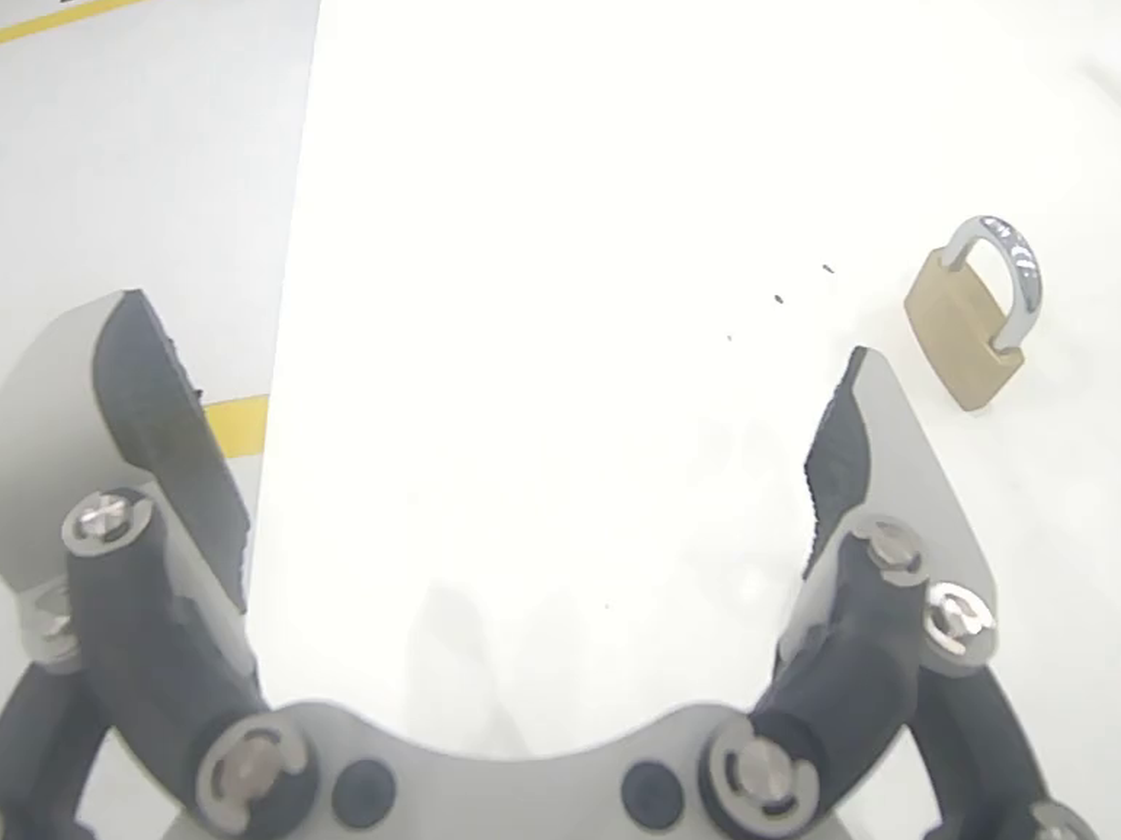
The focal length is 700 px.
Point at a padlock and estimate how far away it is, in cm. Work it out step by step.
Pixel: (973, 329)
Edge pixels: (926, 256), (1023, 353)
Size in pixels = √((1023 - 926)² + (353 - 256)²) = 137 px
Real size ≈ 4.3 cm
Depth = focal length · real size / size in pixels = 700 · 4.3 / 137 = 22.0 cm
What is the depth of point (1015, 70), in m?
0.296
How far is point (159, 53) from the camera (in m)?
1.885
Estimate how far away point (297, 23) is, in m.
1.821
